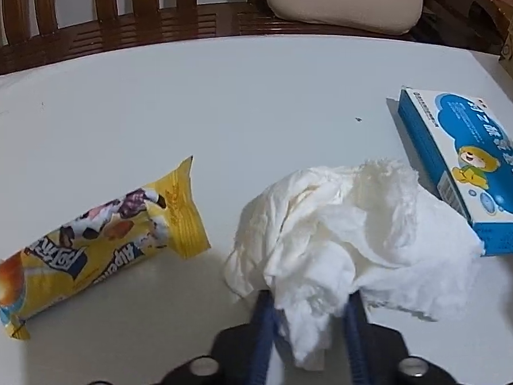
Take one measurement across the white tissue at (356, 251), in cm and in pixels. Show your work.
True size ~ 8.6 cm
Opposite edges: (242, 295), (457, 213)
Apparent size = sqrt((457 - 242)**2 + (295 - 213)**2) = 230 px
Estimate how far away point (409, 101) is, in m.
0.202
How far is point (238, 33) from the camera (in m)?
0.776
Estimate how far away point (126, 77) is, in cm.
22.2
